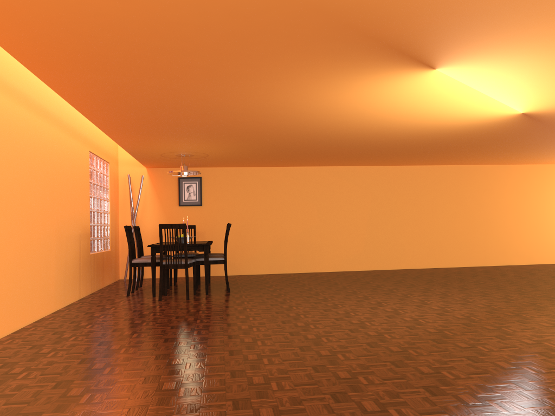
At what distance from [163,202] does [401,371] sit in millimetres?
5724

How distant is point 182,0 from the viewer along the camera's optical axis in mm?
2062

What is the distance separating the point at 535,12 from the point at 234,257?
5.90 meters

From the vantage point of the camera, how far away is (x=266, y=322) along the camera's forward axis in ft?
12.2

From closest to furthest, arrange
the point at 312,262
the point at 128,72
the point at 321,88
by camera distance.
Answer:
the point at 128,72 → the point at 321,88 → the point at 312,262

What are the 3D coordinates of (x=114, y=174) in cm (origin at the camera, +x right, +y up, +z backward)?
(-243, 50, -716)

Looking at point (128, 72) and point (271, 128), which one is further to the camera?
point (271, 128)

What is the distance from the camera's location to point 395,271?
297 inches

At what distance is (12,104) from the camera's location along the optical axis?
3639 millimetres

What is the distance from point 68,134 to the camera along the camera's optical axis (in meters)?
5.00

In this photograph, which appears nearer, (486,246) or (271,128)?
(271,128)

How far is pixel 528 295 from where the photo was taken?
4.75 metres

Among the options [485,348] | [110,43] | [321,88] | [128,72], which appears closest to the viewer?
[110,43]

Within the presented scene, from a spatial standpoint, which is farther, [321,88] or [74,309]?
[74,309]

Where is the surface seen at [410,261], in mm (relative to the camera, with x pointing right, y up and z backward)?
(2186, -881, -7930)

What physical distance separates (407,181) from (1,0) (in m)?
6.84

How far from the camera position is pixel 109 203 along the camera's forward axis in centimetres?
684

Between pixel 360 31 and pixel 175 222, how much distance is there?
18.3 ft

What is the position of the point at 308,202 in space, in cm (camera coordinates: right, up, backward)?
(50, 9, -778)

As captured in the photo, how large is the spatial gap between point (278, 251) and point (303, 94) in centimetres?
439

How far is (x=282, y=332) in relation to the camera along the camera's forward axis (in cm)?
335

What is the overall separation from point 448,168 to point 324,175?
213cm

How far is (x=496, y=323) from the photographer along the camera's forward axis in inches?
137
